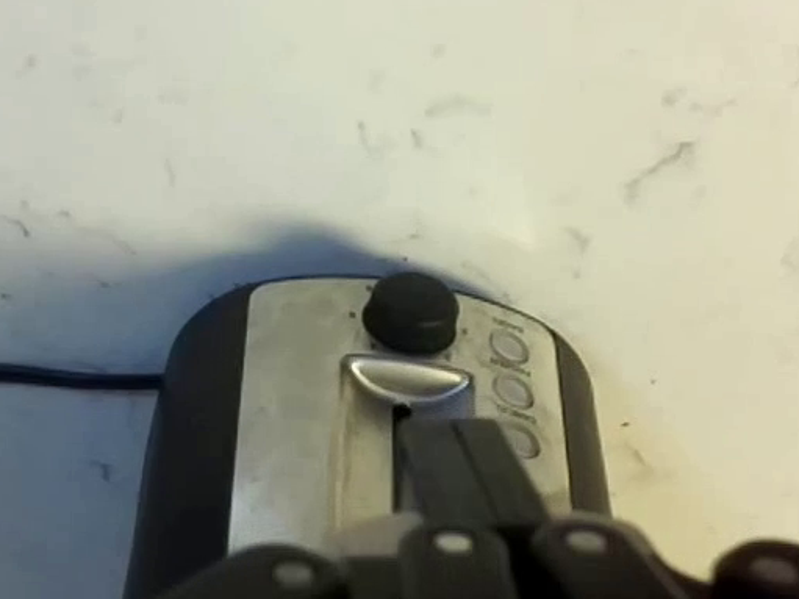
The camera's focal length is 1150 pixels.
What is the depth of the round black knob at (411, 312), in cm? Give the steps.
Real span ~ 2.8 cm
Edge pixels: (364, 307), (457, 318)
Apparent span = sqrt((457 - 364)**2 + (318 - 307)**2) = 94 px
Distance = focal length * real span / apparent span = 1150 * 2.8 / 94 = 34.3 cm
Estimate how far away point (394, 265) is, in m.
0.392
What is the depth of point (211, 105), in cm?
35.6
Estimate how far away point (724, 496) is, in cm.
45.3
